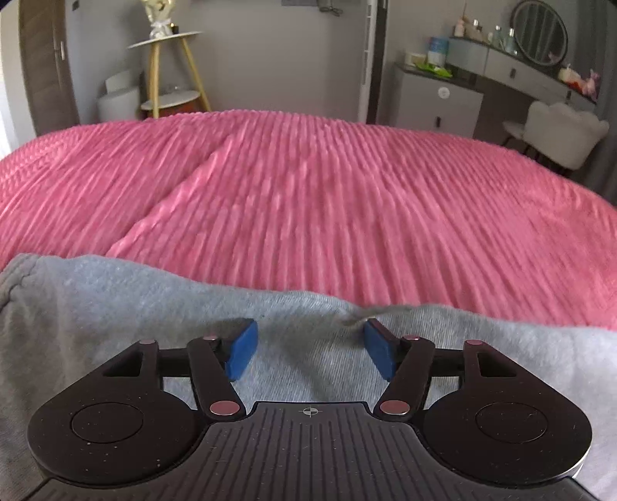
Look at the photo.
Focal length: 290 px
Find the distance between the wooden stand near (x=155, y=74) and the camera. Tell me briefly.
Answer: From the viewpoint of this photo, the wooden stand near (x=155, y=74) is 1.183m away.
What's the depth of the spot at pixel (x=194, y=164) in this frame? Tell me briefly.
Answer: In camera coordinates, the spot at pixel (x=194, y=164) has a depth of 0.329m.
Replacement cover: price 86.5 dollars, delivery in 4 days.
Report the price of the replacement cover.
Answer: 86.5 dollars
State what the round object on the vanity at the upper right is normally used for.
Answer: It is a mirror, used for looking at your own reflection.
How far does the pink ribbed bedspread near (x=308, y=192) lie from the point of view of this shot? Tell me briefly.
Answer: The pink ribbed bedspread near (x=308, y=192) appears at a camera distance of 0.287m.
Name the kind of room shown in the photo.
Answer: a bedroom
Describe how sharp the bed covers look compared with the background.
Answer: bed covers fairly sharp, background slightly softer
